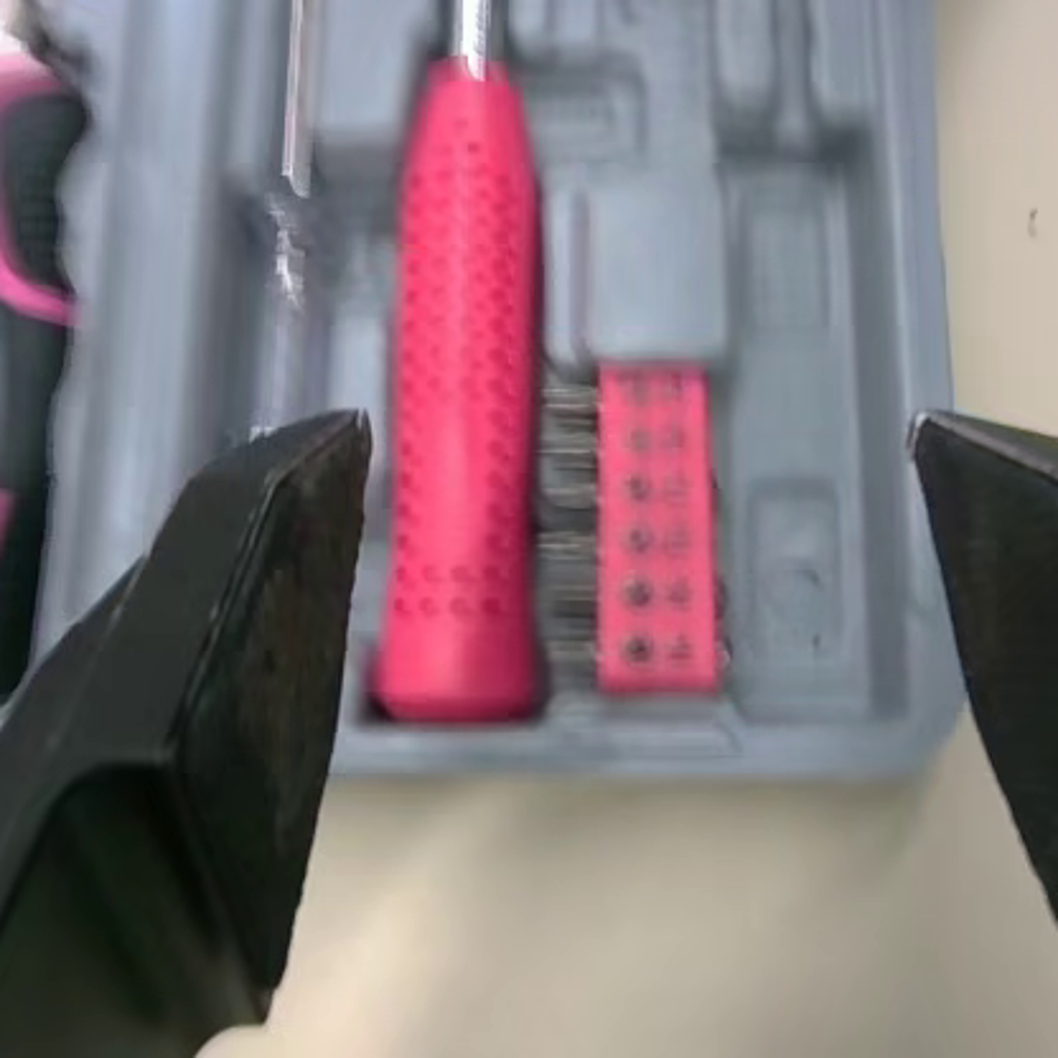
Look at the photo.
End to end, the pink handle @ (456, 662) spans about 10 cm.
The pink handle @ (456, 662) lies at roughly 14 cm from the camera.
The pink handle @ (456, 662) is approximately 2 cm in width.
